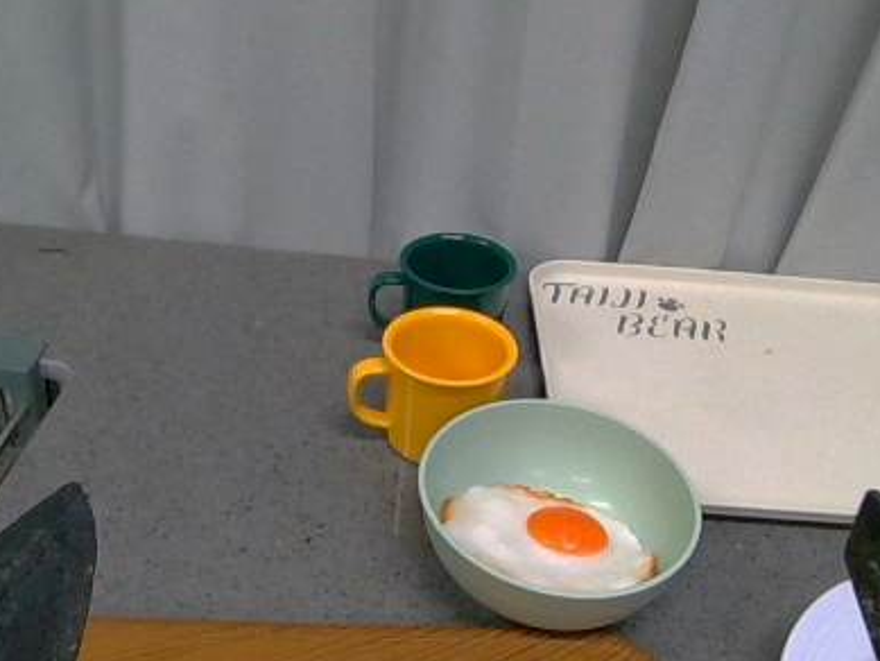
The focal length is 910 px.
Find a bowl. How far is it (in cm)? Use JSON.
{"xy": [571, 451], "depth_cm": 48.0}
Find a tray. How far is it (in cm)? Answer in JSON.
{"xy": [797, 395], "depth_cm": 59.9}
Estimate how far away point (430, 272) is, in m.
0.608
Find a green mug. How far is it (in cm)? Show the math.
Position in the image: (480, 272)
Edge pixels: (372, 283), (514, 272)
Apparent size = √((514 - 372)² + (283 - 272)²) = 142 px
True size ≈ 9.3 cm
Distance from the camera = focal length · true size / apparent size = 910 · 9.3 / 142 = 59.6 cm
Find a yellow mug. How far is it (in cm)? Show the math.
Position in the image: (451, 356)
Edge pixels: (380, 426), (489, 317)
Apparent size = √((489 - 380)² + (426 - 317)²) = 154 px
True size ≈ 8.9 cm
Distance from the camera = focal length · true size / apparent size = 910 · 8.9 / 154 = 52.6 cm
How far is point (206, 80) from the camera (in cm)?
66.2
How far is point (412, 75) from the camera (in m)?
0.657
